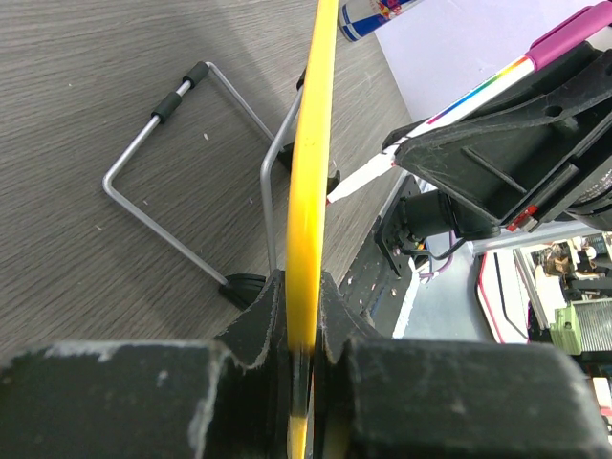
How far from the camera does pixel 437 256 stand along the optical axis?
2.063 ft

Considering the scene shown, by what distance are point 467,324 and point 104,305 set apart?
645 mm

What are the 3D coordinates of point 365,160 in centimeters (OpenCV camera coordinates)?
(8.1, -9.8, 51.5)

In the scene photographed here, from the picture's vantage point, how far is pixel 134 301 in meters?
0.214

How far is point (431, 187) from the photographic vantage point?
68.4 cm

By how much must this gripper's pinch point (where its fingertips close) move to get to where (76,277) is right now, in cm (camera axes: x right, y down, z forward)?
(-11.6, 0.6, 4.3)

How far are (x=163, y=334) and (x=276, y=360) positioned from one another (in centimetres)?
18.3

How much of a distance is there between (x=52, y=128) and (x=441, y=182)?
213 mm

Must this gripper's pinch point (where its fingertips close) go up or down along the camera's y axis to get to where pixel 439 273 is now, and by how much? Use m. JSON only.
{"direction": "down", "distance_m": 0.050}

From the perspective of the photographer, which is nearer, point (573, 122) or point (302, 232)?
point (302, 232)

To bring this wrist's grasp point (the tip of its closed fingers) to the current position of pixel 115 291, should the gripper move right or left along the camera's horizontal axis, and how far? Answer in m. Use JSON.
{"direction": "left", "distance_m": 0.103}

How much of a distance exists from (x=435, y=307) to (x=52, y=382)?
60.4 centimetres

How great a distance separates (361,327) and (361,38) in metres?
0.630

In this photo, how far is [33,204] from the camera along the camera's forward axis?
7.28 inches

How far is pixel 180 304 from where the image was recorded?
9.32 inches

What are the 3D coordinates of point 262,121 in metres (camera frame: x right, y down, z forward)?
(-0.041, -0.102, 0.348)

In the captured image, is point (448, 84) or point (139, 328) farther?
point (448, 84)

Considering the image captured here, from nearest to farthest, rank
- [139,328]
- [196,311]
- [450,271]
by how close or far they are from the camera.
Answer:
[139,328] → [196,311] → [450,271]

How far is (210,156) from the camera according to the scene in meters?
0.287

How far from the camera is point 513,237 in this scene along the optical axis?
80.5 cm

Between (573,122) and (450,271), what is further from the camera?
(450,271)

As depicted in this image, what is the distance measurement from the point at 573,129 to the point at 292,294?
0.187 m

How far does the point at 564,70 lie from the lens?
0.200 metres

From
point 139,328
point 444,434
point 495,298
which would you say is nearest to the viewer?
point 444,434

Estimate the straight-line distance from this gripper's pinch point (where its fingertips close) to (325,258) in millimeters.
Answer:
232

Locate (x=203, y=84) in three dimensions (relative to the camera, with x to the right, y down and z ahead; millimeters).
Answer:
(-83, -117, 298)

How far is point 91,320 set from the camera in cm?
19.3
